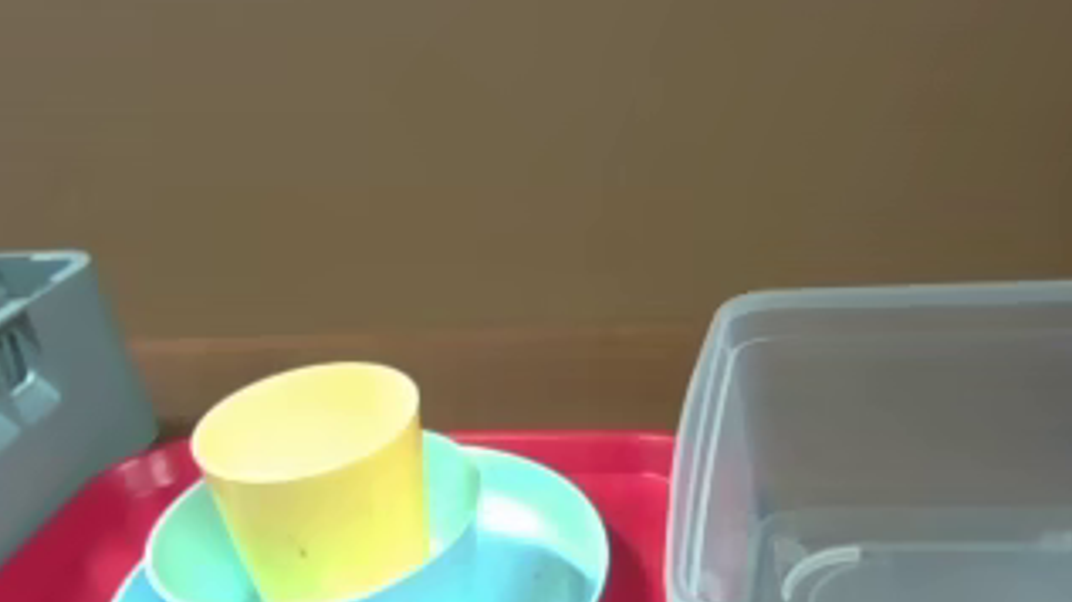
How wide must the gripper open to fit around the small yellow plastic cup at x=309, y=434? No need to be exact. 7 cm.
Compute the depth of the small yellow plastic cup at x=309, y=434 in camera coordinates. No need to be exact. 35 cm.
